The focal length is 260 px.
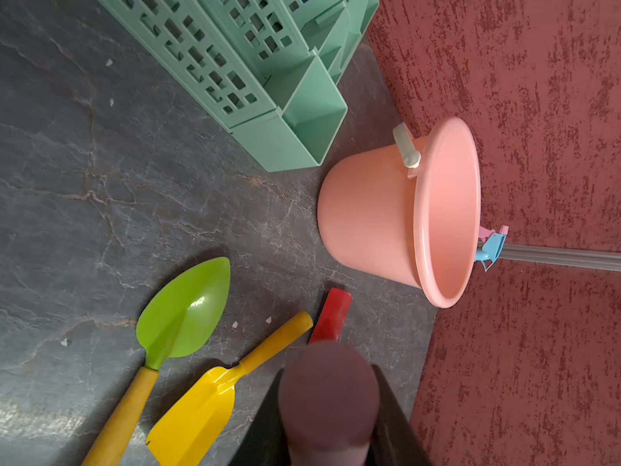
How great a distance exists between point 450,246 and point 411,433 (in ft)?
1.27

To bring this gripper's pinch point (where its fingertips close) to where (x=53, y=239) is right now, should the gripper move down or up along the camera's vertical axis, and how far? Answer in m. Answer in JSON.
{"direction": "up", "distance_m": 0.045}

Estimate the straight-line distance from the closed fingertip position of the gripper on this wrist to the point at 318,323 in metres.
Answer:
0.32

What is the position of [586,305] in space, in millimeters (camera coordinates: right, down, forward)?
(700, 172, 616)

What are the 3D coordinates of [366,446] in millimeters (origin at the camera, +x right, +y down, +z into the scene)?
(14, 49, 63)

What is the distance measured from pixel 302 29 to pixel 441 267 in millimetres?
357

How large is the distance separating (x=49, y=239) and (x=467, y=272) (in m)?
0.45

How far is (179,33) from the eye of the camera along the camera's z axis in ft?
0.70

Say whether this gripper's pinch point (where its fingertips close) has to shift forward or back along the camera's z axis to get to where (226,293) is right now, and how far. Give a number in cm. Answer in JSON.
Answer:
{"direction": "forward", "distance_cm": 19.6}

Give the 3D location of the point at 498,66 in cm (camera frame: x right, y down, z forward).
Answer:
(32.0, -26.4, 42.1)

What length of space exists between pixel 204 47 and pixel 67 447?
12.37 inches

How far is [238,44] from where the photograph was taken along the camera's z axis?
11.40 inches

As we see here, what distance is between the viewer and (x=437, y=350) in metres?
0.77

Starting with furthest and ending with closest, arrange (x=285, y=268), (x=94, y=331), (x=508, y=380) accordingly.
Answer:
1. (x=508, y=380)
2. (x=285, y=268)
3. (x=94, y=331)

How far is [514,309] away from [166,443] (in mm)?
842

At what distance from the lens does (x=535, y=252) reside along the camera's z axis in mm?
722

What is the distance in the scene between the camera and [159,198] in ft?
0.83

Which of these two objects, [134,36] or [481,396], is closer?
[134,36]

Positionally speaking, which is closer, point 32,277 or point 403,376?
point 32,277

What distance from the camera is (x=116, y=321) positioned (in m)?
0.24

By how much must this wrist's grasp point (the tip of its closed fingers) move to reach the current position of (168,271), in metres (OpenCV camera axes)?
(-0.143, -0.015, 0.169)

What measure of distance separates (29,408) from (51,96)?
0.21 m

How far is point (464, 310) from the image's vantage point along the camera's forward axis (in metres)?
0.78

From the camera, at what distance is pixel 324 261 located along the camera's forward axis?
421mm

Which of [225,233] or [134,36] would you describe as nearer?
[134,36]

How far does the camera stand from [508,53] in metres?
0.40

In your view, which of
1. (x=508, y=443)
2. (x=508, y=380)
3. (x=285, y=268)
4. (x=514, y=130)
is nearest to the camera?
(x=285, y=268)
